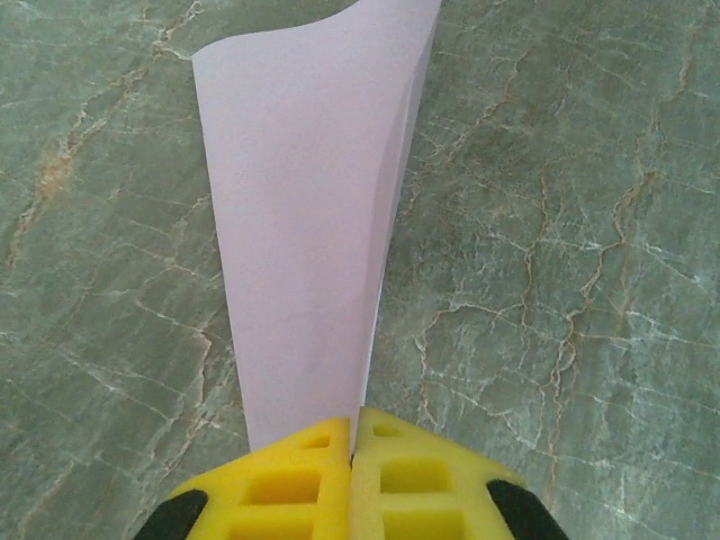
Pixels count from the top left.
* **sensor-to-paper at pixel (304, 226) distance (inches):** 5
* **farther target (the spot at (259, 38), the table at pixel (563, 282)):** spot at (259, 38)
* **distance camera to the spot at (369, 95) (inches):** 6
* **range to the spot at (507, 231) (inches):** 5
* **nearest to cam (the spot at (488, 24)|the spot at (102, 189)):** spot at (102, 189)
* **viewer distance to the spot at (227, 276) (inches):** 5
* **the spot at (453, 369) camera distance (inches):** 5
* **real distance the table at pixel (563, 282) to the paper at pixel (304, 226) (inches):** 3
